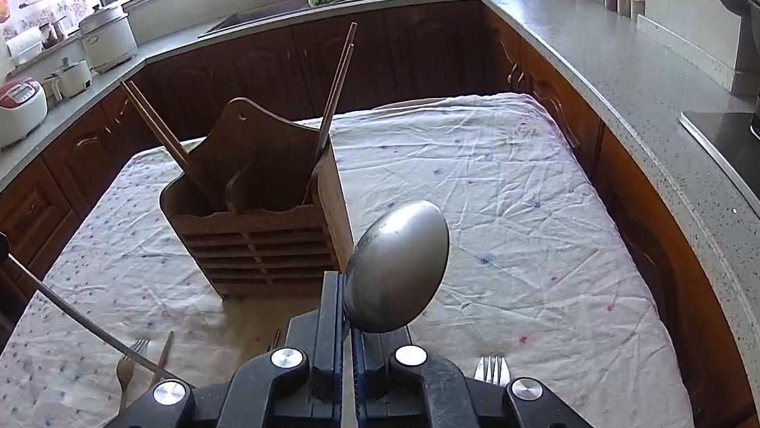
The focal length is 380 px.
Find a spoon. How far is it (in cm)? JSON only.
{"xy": [396, 266], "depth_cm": 8.7}
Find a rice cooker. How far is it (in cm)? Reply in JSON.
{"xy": [105, 32], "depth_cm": 147.3}
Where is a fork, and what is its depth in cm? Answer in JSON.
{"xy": [125, 366], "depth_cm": 31.0}
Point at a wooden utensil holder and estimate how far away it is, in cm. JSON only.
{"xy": [276, 240], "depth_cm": 31.5}
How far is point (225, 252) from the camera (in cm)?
33.3
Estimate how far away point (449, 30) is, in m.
1.289
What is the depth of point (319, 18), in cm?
133.9
